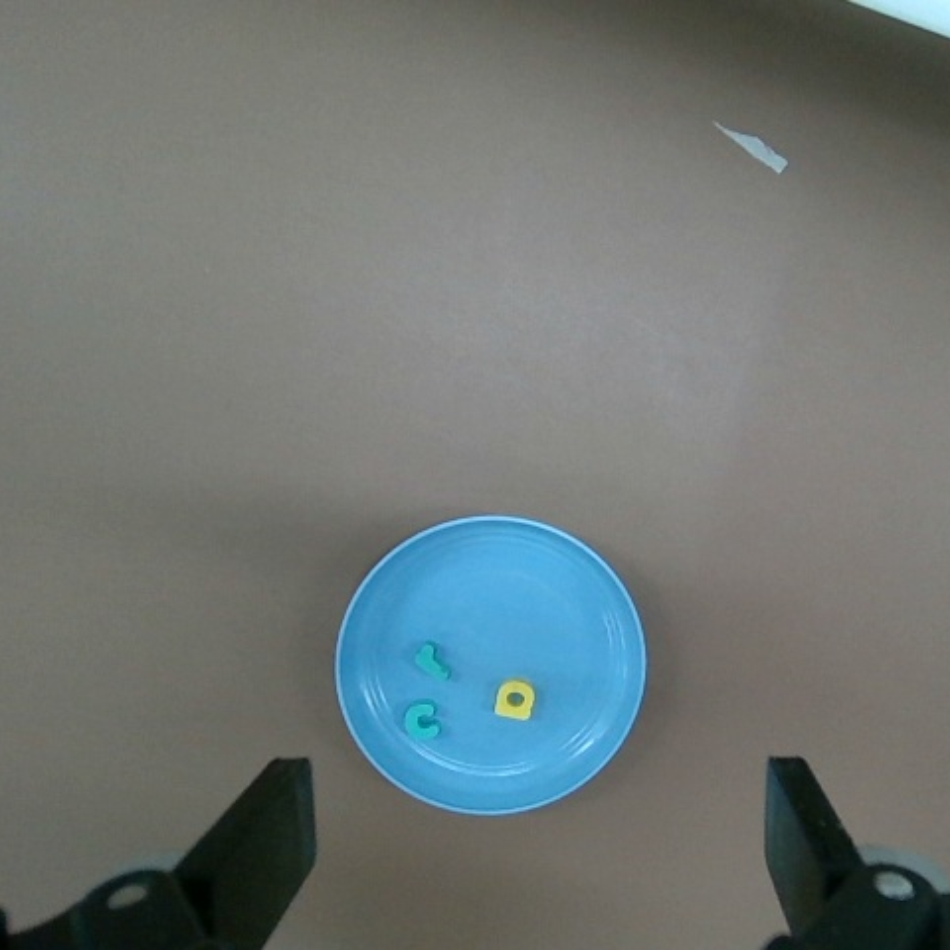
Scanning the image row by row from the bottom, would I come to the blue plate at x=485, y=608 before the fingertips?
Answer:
no
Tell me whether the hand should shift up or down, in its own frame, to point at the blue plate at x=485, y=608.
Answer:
down
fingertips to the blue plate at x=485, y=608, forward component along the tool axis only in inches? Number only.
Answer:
13.4
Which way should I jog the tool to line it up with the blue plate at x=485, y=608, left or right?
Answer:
left
